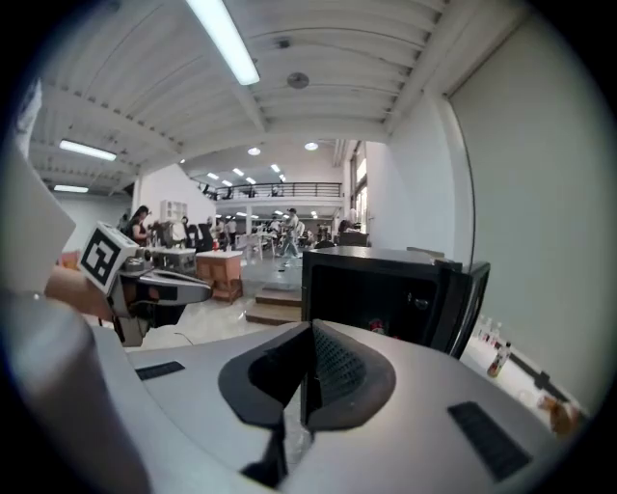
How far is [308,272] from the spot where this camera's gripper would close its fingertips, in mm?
329

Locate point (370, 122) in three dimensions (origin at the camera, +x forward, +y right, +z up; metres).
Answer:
(1.912, 1.002, 2.127)

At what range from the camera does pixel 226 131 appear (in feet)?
6.602

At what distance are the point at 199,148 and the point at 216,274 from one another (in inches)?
97.99

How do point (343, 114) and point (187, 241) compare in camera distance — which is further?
point (187, 241)

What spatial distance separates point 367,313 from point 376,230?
2549 millimetres

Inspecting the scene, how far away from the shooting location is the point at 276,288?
2.519m

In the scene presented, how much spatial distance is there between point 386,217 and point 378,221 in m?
0.364

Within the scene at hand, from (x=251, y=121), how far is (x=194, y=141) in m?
1.348

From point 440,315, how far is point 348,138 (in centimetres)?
277.1

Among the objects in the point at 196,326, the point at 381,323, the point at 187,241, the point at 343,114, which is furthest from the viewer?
the point at 187,241

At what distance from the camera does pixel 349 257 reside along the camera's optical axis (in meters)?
0.369

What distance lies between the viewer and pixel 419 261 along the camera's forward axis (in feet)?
0.960

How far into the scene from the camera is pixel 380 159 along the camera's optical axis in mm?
2470

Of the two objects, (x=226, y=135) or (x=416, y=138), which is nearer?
(x=416, y=138)

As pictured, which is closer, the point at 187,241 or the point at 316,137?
the point at 316,137

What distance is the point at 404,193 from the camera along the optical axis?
173.7 centimetres

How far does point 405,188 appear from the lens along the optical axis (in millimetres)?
1697

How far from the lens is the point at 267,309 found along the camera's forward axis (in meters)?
2.008

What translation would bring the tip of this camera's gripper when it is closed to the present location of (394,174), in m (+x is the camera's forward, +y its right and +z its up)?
(1.855, 1.313, 1.205)

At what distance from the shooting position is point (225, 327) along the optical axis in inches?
63.81

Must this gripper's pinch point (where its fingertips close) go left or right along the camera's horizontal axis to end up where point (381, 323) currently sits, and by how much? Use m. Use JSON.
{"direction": "right", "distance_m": 0.324}

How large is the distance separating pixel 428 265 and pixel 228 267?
2402 millimetres

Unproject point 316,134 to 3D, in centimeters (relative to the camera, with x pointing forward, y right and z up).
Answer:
(203.0, 8.4, 184.8)

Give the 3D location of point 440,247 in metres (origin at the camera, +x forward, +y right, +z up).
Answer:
(1.092, 1.192, 0.000)

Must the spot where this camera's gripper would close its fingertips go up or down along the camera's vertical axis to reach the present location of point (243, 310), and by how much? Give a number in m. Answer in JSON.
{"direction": "down", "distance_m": 0.919}

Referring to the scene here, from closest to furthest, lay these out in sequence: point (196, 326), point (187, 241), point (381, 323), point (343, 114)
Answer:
point (381, 323) → point (196, 326) → point (343, 114) → point (187, 241)
